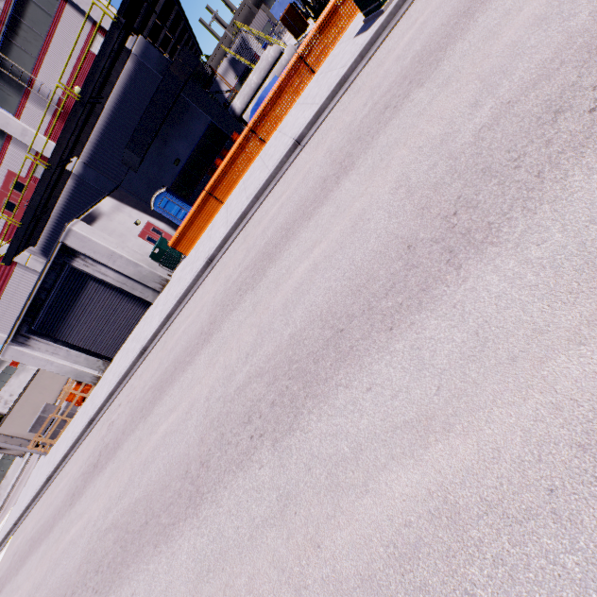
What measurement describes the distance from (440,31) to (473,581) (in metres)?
8.05

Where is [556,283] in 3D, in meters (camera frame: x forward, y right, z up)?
(2.20, 1.88, 0.11)

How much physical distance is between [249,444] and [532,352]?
135 inches

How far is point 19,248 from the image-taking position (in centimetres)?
1958

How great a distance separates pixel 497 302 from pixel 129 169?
2315 centimetres

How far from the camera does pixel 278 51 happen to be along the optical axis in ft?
69.4

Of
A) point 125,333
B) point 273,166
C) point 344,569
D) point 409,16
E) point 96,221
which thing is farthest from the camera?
point 125,333

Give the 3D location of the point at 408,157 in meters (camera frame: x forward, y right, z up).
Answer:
(4.53, 1.64, 2.11)

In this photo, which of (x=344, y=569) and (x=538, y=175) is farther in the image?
(x=538, y=175)

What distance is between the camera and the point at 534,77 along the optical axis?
11.0 ft

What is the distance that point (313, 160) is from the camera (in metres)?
8.01

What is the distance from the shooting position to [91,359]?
1760 centimetres

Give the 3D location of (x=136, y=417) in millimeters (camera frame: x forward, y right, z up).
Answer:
(9096, -4891, -3583)

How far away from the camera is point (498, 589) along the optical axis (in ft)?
5.53

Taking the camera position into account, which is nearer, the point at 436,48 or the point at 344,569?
the point at 344,569

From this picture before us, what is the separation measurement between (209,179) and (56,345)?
1376cm

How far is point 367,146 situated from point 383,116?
730 millimetres

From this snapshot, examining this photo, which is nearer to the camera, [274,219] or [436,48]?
[436,48]

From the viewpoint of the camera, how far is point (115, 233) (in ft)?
52.1

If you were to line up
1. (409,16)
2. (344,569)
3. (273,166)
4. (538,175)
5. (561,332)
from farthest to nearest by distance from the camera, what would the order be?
(273,166) → (409,16) → (538,175) → (344,569) → (561,332)

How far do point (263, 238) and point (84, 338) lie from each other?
15.0m

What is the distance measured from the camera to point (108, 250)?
14.4m

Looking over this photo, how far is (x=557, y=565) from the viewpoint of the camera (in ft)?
5.14
